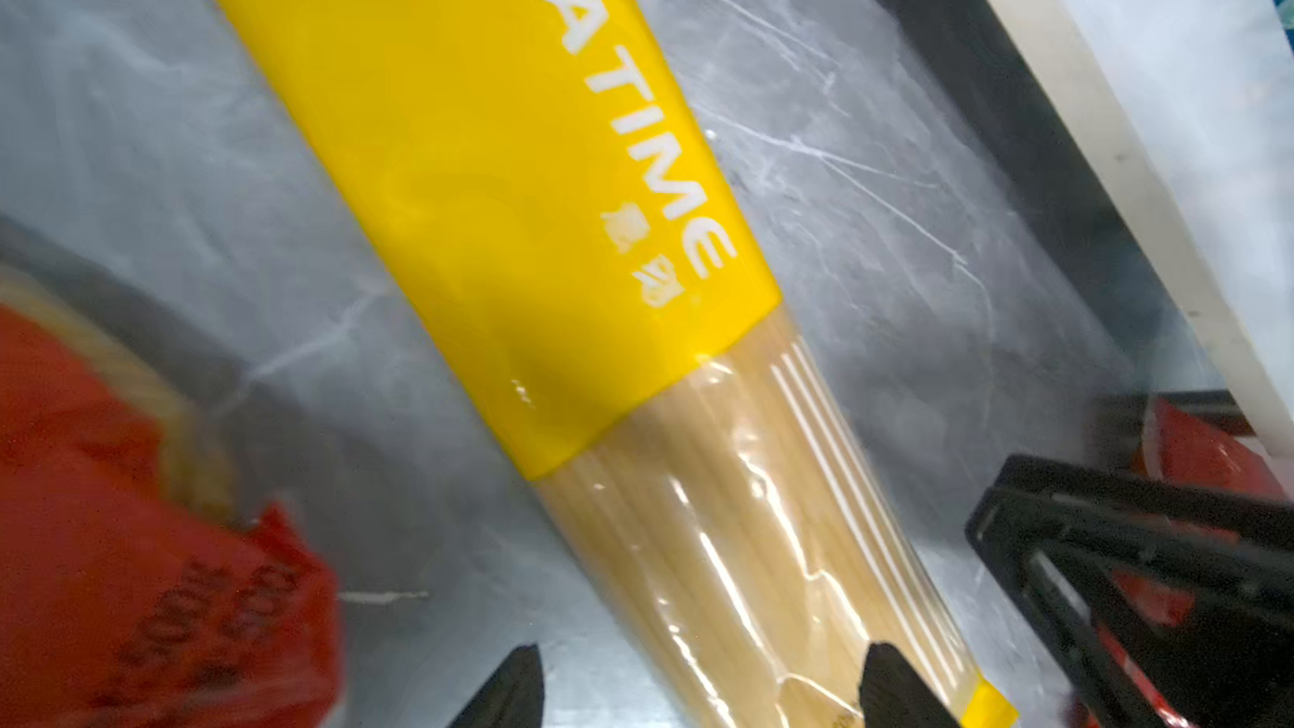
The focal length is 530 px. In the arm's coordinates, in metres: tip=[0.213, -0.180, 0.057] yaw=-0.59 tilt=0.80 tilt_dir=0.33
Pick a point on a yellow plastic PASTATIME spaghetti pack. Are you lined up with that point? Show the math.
Yellow plastic PASTATIME spaghetti pack: at (441, 25)
Spot straight below the gripper: (621, 625)
Error right in the picture ≈ -0.047 m
Error up in the picture ≈ 0.114 m
Picture right, in the arm's axes = (cos(yaw), sin(yaw)) = (cos(-0.59), sin(-0.59)) = (0.831, -0.556)
Picture up, in the arm's axes = (-sin(yaw), cos(yaw)) = (0.556, 0.831)
Move = error right × picture right + error up × picture up = -0.047 × (0.831, -0.556) + 0.114 × (0.556, 0.831) = (0.024, 0.121) m
New position = tip + move = (0.213, -0.180) + (0.024, 0.121) = (0.237, -0.059) m
Length of the move = √(0.024² + 0.121²) = 0.123 m
Lined up (within 0.02 m)? 0.123 ≥ 0.02, so no
